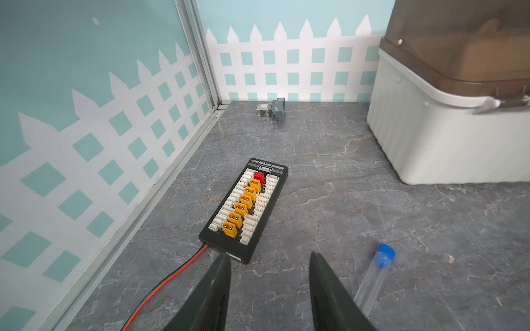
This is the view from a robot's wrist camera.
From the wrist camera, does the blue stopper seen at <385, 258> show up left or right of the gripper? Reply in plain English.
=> To center on the blue stopper seen at <385, 258>, the arm must translate right.
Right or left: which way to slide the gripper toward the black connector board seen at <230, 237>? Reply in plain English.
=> To reach the black connector board seen at <230, 237>, the hand has to go left.
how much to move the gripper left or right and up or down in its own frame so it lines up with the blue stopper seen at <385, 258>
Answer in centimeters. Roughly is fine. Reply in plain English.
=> The alignment correction needed for the blue stopper seen at <385, 258> in the gripper's own frame is 12 centimeters right and 9 centimeters down.
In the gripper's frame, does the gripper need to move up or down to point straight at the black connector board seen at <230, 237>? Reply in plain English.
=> For pointing at the black connector board seen at <230, 237>, the required vertical shift in the gripper frame is down.
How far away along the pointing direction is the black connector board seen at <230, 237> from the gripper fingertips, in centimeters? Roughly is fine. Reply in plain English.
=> The gripper's remaining advance to be level with the black connector board seen at <230, 237> is 10 centimeters.
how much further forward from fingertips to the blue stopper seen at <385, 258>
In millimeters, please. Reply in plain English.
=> In the pointing direction, the distance still to close between the jaws and the blue stopper seen at <385, 258> is 69 millimeters.
